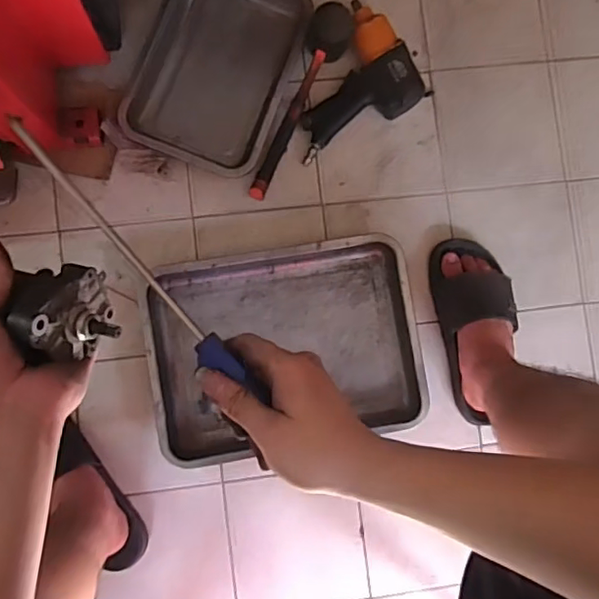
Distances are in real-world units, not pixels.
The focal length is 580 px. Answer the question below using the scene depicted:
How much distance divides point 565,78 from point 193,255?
0.692 meters

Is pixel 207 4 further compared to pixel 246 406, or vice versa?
pixel 207 4

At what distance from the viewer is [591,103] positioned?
0.974 m

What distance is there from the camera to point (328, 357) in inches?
35.92

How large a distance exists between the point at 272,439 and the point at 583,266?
2.554ft

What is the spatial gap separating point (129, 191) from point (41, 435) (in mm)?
611

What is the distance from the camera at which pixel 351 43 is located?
0.897m

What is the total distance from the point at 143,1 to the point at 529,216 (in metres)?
0.722

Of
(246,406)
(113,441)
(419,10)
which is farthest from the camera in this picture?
(419,10)

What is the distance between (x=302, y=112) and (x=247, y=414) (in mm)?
635

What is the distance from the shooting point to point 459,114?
945mm

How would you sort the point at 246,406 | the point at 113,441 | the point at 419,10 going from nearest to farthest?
the point at 246,406, the point at 113,441, the point at 419,10

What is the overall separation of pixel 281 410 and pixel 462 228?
0.667m

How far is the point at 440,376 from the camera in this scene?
893mm

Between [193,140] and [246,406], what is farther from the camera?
[193,140]

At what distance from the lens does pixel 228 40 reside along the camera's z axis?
0.936m

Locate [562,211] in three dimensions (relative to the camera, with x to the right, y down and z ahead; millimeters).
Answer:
(435, -145, 952)

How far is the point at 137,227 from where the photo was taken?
0.881 meters

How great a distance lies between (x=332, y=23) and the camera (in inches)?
33.93

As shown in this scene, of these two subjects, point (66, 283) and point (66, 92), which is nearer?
point (66, 283)

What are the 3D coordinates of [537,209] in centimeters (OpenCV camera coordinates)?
(39.3, -14.9, 95.1)

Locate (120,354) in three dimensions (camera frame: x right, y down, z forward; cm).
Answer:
(-26.1, 8.0, 84.2)

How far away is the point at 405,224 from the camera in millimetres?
923
